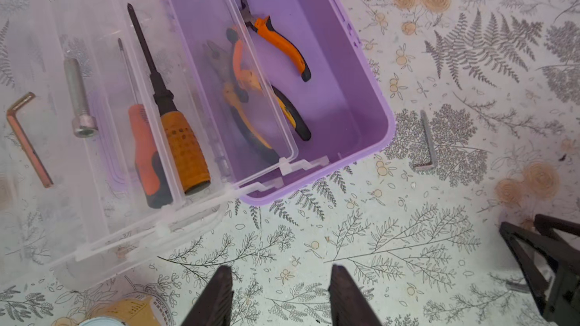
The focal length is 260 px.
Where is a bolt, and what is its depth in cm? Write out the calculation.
Position in the image: (83, 124)
Opposite edges: (67, 57), (87, 137)
Apparent size = √((87 − 67)² + (137 − 57)²) = 82 px
Physical size ≈ 6.3 cm
Distance from the camera = focal length × physical size / apparent size = 260 × 6.3 / 82 = 20.0 cm
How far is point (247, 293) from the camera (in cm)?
27.5
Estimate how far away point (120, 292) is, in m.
0.276
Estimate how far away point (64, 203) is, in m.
0.295
